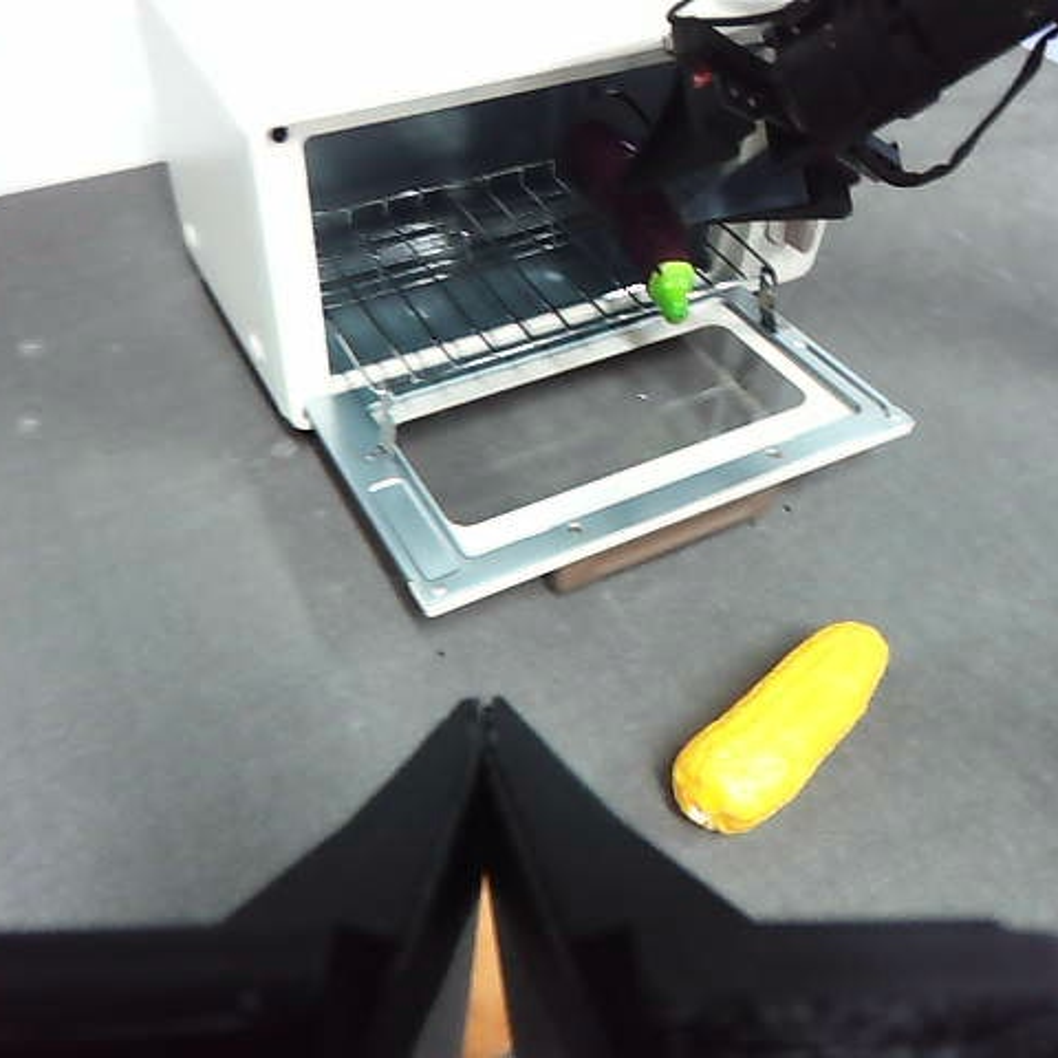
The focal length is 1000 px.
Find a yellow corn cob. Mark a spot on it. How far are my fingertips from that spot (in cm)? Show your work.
Where the fingertips would meet: at (490, 770), depth ≈ 12.3 cm
Yellow corn cob: at (746, 765), depth ≈ 40.5 cm
Ahead = object depth − fingertip depth = 40.5 − 12.3 = 28.2 cm
Right of the fingertips ≈ 10.5 cm
Down from the fingertips ≈ 6.5 cm
Straight-line distance = √(ahead² + right² + down²) = √(28.2² + 10.5² + 6.5²) = 30.8 cm
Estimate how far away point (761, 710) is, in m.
0.423
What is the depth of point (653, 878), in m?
0.084
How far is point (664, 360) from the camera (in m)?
0.644
